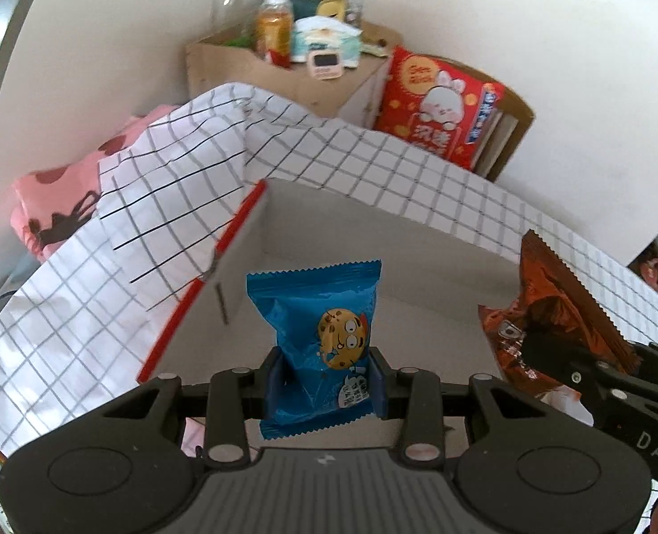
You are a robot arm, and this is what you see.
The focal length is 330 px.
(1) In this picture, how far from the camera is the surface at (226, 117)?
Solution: 17.6 in.
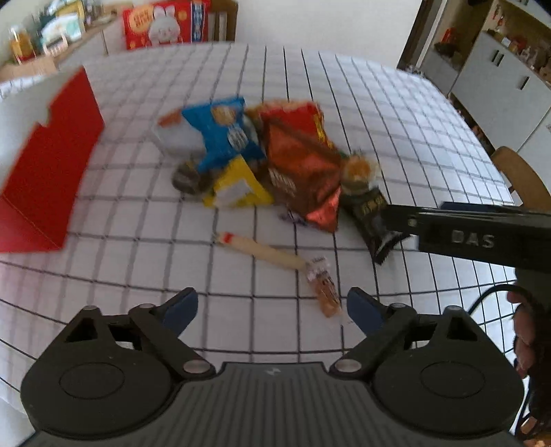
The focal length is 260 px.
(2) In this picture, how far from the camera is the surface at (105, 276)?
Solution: 7.8 in.
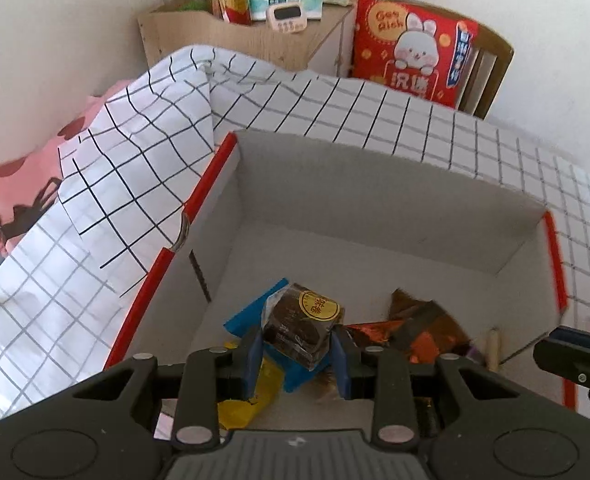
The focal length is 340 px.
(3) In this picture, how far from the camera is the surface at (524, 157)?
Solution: 16.7 in.
